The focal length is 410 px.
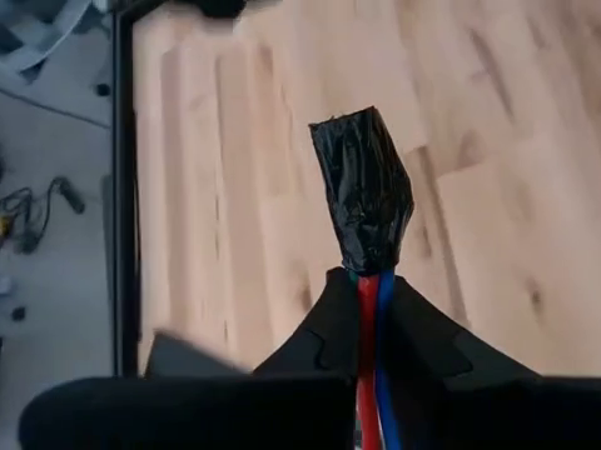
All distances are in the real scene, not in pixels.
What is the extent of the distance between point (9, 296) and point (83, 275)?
1.956 ft

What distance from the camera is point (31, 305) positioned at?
213.8 centimetres

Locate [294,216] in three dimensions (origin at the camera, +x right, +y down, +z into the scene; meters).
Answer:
(-0.005, -0.008, 0.400)

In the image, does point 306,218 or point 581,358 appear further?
point 306,218

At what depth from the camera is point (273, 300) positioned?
15.53 inches

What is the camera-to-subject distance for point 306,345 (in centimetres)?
6.8

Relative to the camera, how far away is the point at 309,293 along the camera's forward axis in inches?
14.80

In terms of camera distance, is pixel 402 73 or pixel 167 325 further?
pixel 167 325

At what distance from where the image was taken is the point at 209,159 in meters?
0.474

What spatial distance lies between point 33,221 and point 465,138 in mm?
2486

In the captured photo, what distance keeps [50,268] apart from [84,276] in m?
0.281

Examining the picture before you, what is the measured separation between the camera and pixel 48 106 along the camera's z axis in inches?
96.57

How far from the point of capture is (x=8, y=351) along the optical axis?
2.160 meters

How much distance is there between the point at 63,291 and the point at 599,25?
2.262 meters

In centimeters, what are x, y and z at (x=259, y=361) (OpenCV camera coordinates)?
(-3.8, 13.0, 38.9)

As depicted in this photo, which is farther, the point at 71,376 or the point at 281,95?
the point at 71,376

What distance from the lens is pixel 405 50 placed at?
37.2 centimetres

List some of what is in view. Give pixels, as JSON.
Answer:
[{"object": "cables", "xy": [363, 214]}]
